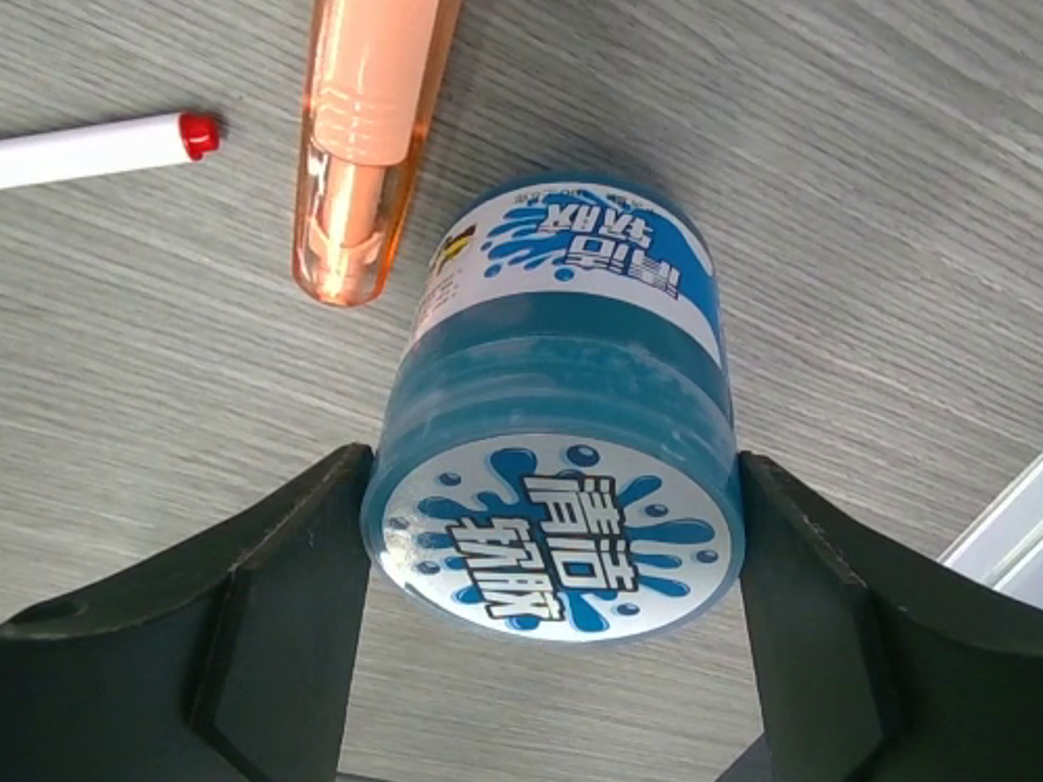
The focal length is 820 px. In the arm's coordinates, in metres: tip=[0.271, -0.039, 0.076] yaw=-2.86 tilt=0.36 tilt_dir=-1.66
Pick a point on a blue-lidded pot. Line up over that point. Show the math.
Blue-lidded pot: pixel (553, 497)
Where the gripper would land: (557, 464)
Error right in the image: about -0.003 m
Error up in the image: about 0.012 m (as if seen from straight overhead; perspective puts the point's pixel below the landing spot)
Image right, in the arm's axes = (cos(yaw), sin(yaw)) = (cos(-2.86), sin(-2.86)) = (-0.961, -0.278)
Image up, in the arm's axes = (-sin(yaw), cos(yaw)) = (0.278, -0.961)
Move = error right * image right + error up * image up = -0.003 * (-0.961, -0.278) + 0.012 * (0.278, -0.961) = (0.006, -0.011) m
Goal = tip + move = (0.271, -0.039) + (0.006, -0.011) = (0.277, -0.050) m
Distance to move = sqrt(0.006^2 + (-0.011)^2) = 0.013 m
Lined up before moving (within 0.02 m)? 0.013 < 0.02, so yes
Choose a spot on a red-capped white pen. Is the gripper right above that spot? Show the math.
Red-capped white pen: pixel (167, 138)
Where the gripper would land: (557, 464)
Error right in the image: about -0.073 m
Error up in the image: about 0.048 m
Image right, in the arm's axes = (cos(yaw), sin(yaw)) = (cos(-2.86), sin(-2.86)) = (-0.961, -0.278)
Image up, in the arm's axes = (-sin(yaw), cos(yaw)) = (0.278, -0.961)
Move = error right * image right + error up * image up = -0.073 * (-0.961, -0.278) + 0.048 * (0.278, -0.961) = (0.083, -0.026) m
Goal = tip + move = (0.271, -0.039) + (0.083, -0.026) = (0.354, -0.065) m
Distance to move = sqrt(0.083^2 + (-0.026)^2) = 0.087 m
Lined up (within 0.02 m)? 0.087 >= 0.02, so no
